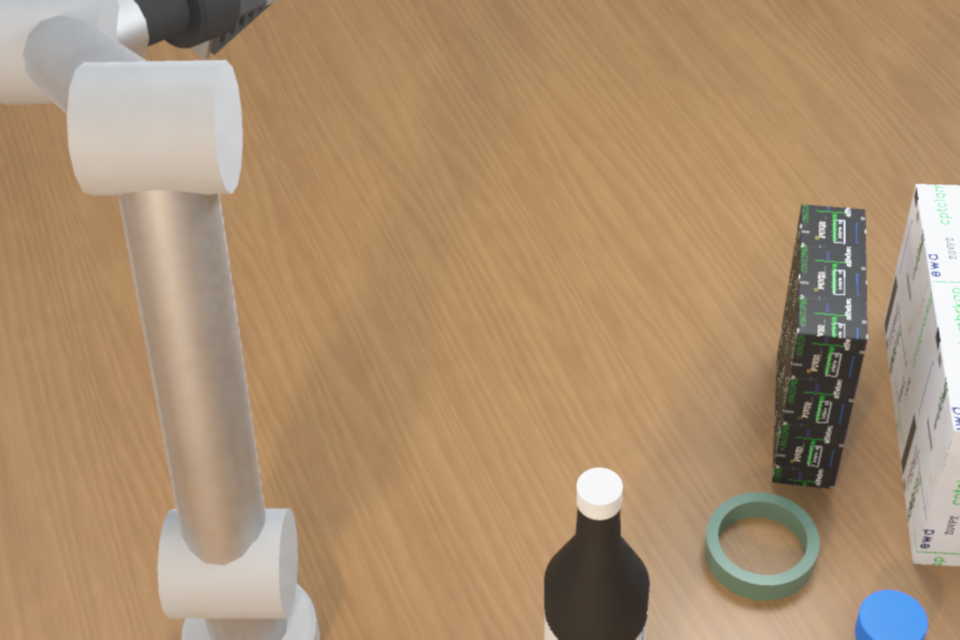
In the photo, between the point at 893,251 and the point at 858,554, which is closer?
the point at 858,554

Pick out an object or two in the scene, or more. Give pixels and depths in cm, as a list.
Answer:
- bottle (596, 571): 103.0 cm

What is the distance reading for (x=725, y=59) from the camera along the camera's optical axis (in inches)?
69.87

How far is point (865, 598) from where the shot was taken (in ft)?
4.165

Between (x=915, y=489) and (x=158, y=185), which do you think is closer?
(x=158, y=185)

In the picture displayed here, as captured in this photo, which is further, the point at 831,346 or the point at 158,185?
the point at 831,346

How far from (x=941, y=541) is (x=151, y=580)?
68.0cm

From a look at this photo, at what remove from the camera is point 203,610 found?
44.86 inches

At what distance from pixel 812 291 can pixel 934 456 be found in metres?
0.166

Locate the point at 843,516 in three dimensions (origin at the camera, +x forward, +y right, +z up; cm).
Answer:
(132.7, 32.2, -17.4)

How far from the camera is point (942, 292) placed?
125.4 centimetres

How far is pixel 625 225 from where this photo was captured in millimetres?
1590

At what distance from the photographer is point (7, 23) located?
1162 millimetres

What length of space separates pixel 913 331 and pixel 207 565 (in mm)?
647

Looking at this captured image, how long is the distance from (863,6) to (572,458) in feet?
2.571

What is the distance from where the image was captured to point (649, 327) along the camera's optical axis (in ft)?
4.887

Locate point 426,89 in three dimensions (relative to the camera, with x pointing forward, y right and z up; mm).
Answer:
(1759, -63, 271)

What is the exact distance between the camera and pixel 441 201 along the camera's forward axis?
1627 mm
